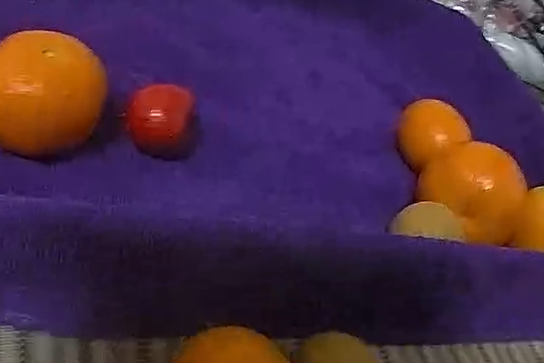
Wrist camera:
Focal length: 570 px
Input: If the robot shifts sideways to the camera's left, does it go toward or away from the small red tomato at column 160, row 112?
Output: toward
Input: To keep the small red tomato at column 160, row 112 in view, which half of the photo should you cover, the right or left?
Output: right
